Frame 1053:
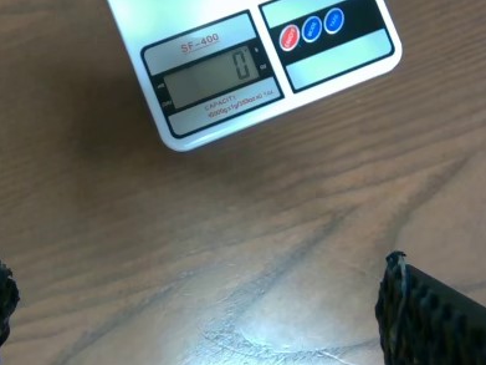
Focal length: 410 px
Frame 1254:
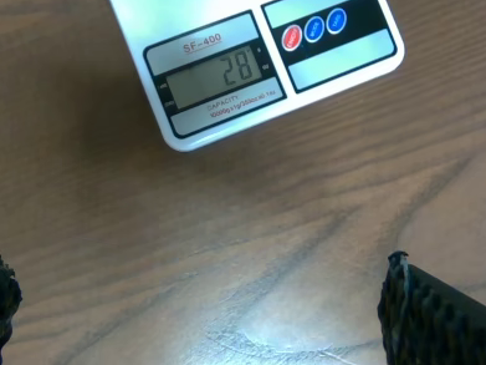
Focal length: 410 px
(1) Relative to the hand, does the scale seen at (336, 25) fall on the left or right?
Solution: right
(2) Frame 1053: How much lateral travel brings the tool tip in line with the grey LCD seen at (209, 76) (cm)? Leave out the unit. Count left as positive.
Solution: -0.6
